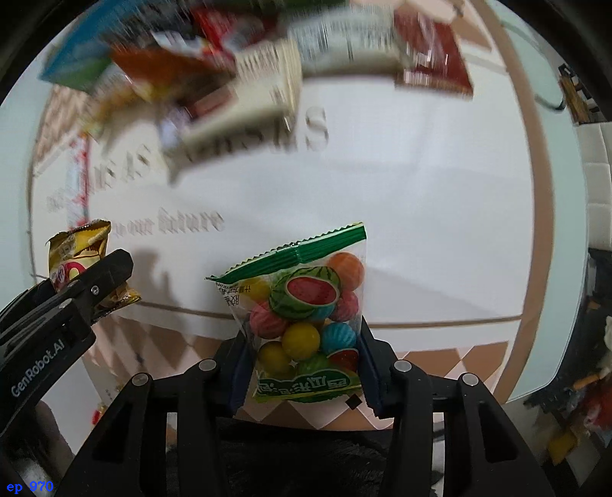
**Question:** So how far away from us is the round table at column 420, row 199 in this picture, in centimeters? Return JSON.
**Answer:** {"value_cm": 14.2}

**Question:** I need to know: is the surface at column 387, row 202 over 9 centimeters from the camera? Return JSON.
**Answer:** {"value": true}

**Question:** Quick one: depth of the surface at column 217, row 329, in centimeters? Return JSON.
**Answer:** {"value_cm": 18.8}

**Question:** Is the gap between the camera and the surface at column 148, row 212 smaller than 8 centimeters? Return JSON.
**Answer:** {"value": false}

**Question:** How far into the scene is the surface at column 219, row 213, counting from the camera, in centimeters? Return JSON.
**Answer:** {"value_cm": 16.7}

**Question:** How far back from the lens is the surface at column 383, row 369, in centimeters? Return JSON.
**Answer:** {"value_cm": 7.6}

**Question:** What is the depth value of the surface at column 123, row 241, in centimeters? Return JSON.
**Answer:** {"value_cm": 18.9}

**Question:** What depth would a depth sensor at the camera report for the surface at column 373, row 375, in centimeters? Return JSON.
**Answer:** {"value_cm": 7.5}

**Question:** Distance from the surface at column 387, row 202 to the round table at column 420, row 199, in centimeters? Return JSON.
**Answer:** {"value_cm": 2.4}

